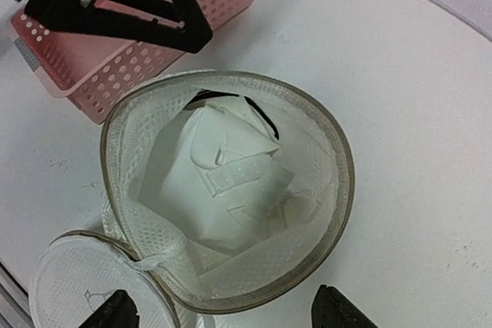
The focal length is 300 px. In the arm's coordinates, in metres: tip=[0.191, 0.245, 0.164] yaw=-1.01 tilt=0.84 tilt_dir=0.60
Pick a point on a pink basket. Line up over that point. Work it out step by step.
Pink basket: pixel (100, 65)
Spot straight below the gripper: (233, 288)
Offset right in the image ~ -0.121 m
Offset up in the image ~ 0.192 m
Image right, in the arm's axes = (cos(yaw), sin(yaw)) = (cos(-1.01), sin(-1.01)) = (0.532, -0.847)
Image up, in the arm's axes = (-sin(yaw), cos(yaw)) = (0.847, 0.532)
Move = offset right * image right + offset up * image up = -0.121 * (0.532, -0.847) + 0.192 * (0.847, 0.532) = (0.098, 0.205) m
Target = tip + move = (0.191, 0.245) + (0.098, 0.205) = (0.289, 0.450) m
Length of the move = sqrt(0.098**2 + 0.205**2) = 0.227 m
Lined up to begin with (within 0.02 m)? 0.227 >= 0.02, so no
